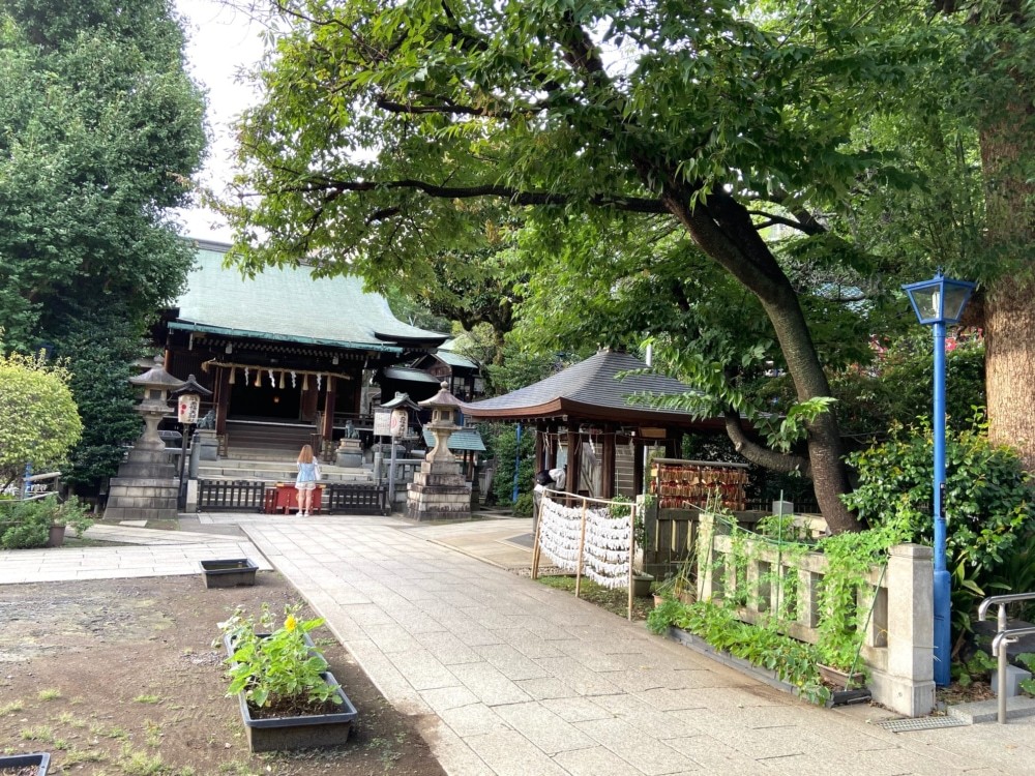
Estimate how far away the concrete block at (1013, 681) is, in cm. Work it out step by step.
Edges: (991, 678), (1030, 678)
True size ≈ 29.8 cm
Size in the image = 1030 − 991 = 39 px
Focal length ≈ 670 px
Depth = focal length × true size ÷ size in the image = 670 × 29.8 ÷ 39 = 511.9 cm
